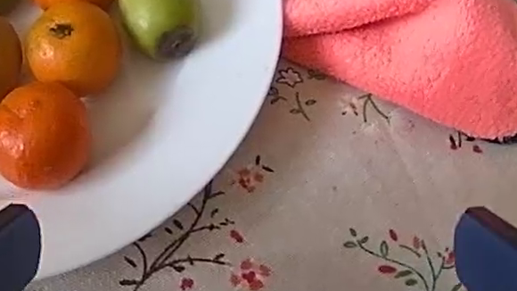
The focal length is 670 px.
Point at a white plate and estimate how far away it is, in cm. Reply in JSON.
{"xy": [168, 127], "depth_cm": 20.8}
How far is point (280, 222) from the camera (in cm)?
20.6
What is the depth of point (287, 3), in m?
0.232
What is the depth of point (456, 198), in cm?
21.5
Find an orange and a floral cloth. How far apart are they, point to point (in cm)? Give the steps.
Orange: pixel (39, 135), depth ~ 18.3 cm
Floral cloth: pixel (307, 272), depth ~ 19.7 cm
Gap across the image ~ 8.9 cm
Depth gap = 19.7 - 18.3 = 1.4 cm
Total distance = sqrt(gap across the image**2 + depth gap**2) = sqrt(8.9**2 + 1.4**2) = 9.0 cm
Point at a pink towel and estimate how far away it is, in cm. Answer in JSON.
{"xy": [381, 10], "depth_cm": 22.3}
